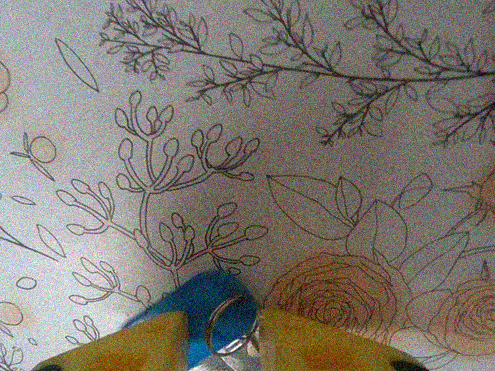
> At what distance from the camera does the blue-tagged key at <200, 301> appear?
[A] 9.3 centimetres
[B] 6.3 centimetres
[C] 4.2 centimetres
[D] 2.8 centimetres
A
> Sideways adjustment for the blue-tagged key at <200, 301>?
Left 0.7 centimetres.
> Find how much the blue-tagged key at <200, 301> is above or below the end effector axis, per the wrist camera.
Up 0.6 centimetres.
